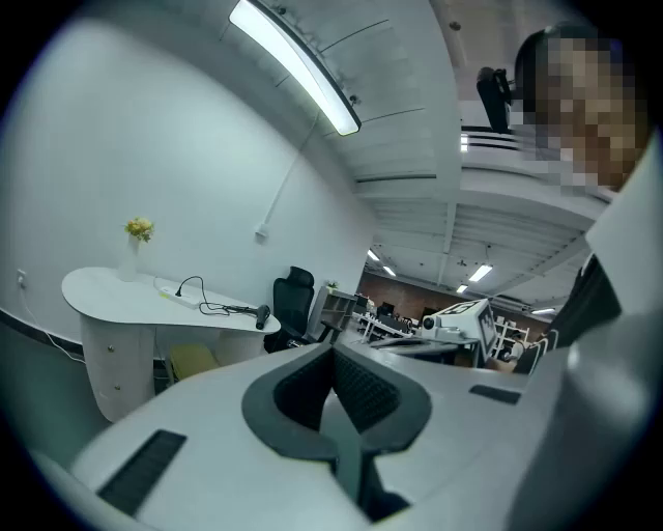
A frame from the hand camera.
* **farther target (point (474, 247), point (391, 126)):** point (474, 247)
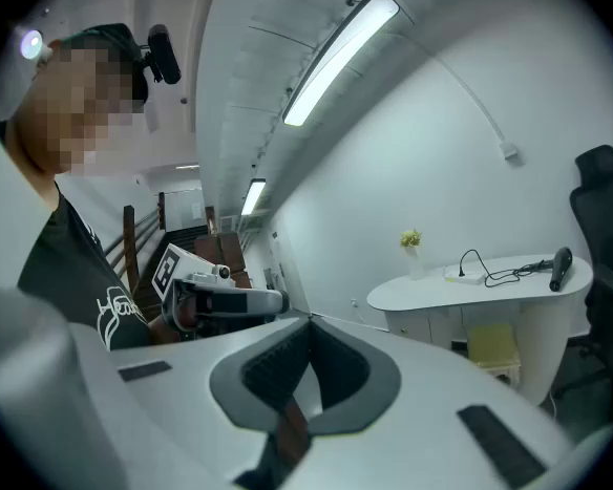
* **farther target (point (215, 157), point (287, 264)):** point (287, 264)
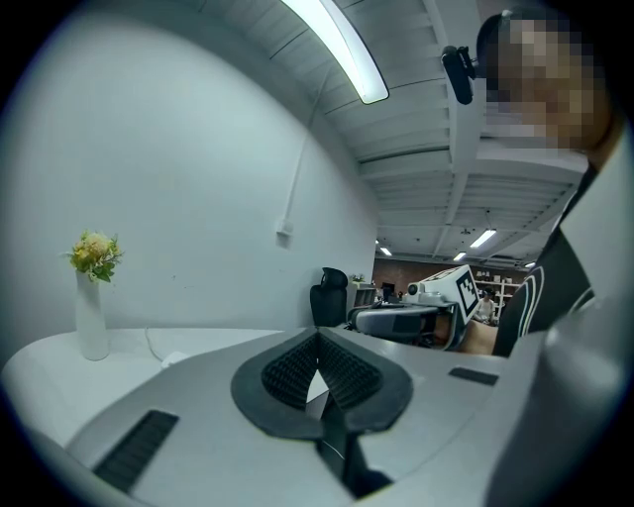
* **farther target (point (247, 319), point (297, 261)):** point (297, 261)
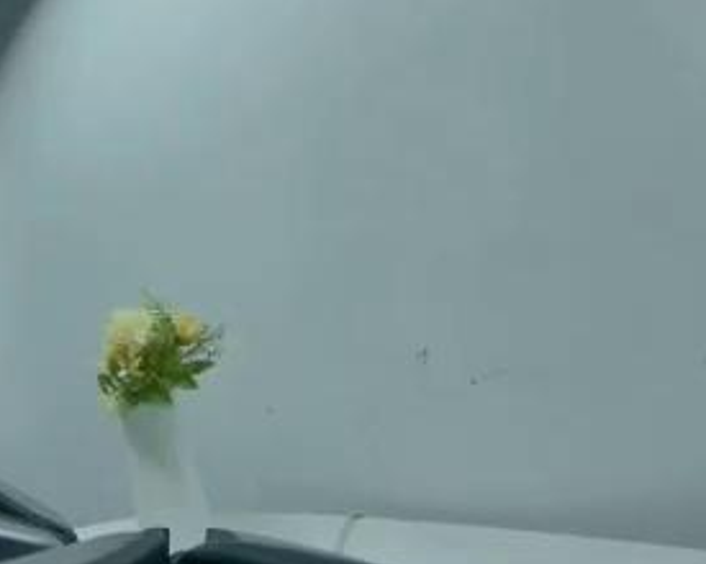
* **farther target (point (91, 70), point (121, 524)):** point (91, 70)
